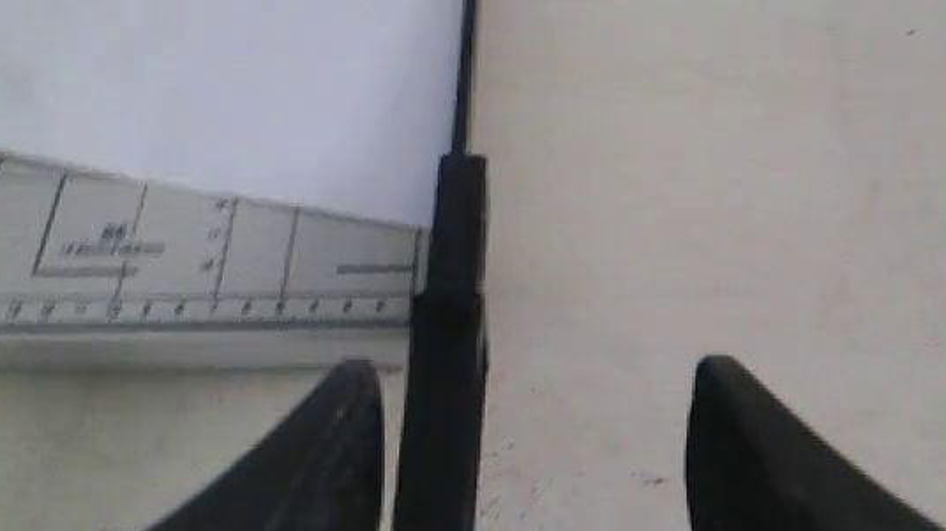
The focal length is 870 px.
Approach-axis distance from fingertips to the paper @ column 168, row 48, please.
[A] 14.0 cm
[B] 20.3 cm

[B]

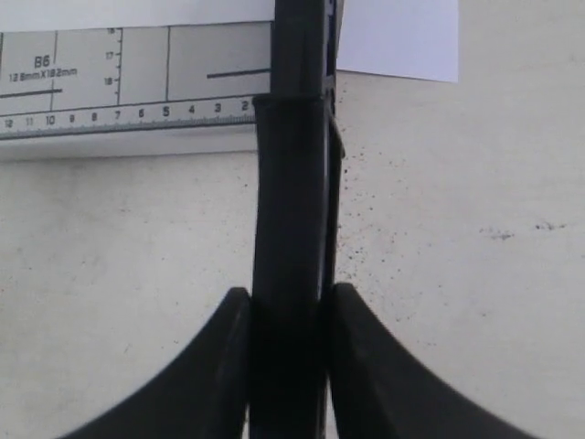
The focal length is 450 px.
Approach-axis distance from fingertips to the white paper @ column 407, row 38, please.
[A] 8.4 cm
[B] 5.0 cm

[A]

